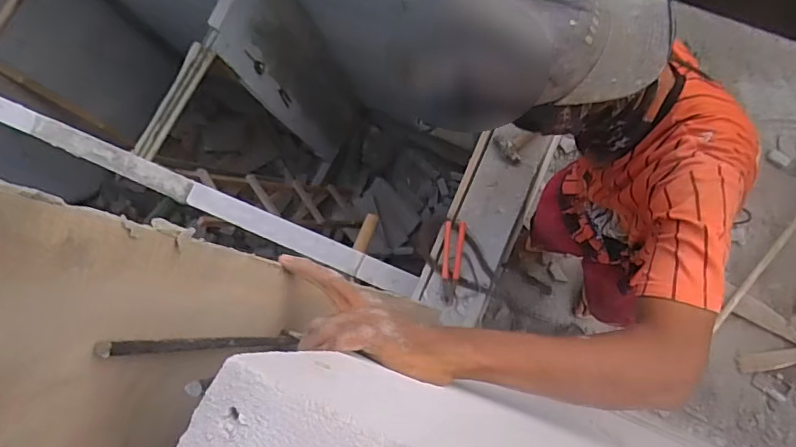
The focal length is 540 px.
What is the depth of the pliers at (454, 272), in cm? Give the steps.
Opposite edges: (458, 222), (451, 304)
True span across the view ≈ 22.4 cm
Span in the image = √((458 − 451)² + (304 − 222)²) = 82 px
Depth = focal length × true span / span in the image = 540 × 22.4 / 82 = 147.5 cm
